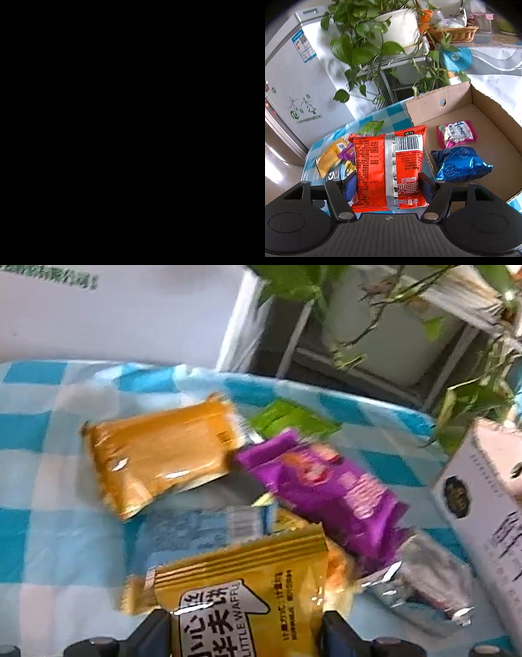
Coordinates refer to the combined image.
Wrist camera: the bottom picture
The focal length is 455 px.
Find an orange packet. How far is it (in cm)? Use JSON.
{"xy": [161, 457], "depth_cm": 26.9}
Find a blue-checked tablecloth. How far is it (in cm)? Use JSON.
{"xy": [9, 493], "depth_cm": 25.8}
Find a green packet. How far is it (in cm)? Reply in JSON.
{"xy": [295, 417], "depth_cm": 41.4}
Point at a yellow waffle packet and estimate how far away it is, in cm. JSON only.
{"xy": [246, 628], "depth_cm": 12.6}
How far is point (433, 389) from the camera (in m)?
0.677
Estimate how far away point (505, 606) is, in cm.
30.2
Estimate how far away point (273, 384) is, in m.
0.490
